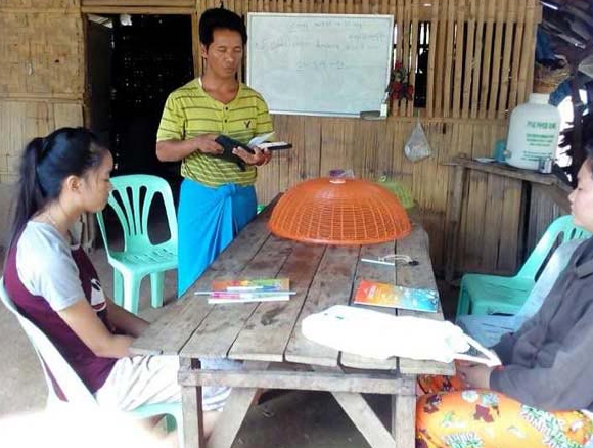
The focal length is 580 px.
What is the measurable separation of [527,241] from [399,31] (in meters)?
1.73

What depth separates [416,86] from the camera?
13.8 feet

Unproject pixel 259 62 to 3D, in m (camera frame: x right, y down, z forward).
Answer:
(-0.27, -1.16, 4.14)

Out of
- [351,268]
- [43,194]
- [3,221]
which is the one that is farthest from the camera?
[3,221]

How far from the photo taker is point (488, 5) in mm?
3788

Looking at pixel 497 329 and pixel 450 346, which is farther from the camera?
pixel 497 329

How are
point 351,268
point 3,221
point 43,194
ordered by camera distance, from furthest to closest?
point 3,221
point 351,268
point 43,194

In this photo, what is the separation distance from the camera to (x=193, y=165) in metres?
2.60

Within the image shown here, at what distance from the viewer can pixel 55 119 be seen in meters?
4.53

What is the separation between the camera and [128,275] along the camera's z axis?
3.11 m

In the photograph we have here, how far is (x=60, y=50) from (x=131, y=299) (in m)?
2.30

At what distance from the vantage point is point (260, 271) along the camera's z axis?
6.93 feet

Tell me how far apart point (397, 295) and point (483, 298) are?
0.95 metres

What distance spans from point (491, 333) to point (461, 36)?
2.36 meters

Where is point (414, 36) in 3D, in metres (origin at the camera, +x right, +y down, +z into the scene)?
(0.81, -1.29, 3.93)

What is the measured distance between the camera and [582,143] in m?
5.80

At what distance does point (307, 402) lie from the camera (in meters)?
2.63

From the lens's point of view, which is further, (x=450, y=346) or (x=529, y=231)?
(x=529, y=231)

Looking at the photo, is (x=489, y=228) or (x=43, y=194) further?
(x=489, y=228)

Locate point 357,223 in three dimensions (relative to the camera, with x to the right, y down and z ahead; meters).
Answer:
(0.25, 0.00, 2.39)

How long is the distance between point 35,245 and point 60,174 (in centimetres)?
23

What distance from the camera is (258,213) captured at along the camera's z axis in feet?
9.96

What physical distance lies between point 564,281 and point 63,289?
1.42 metres
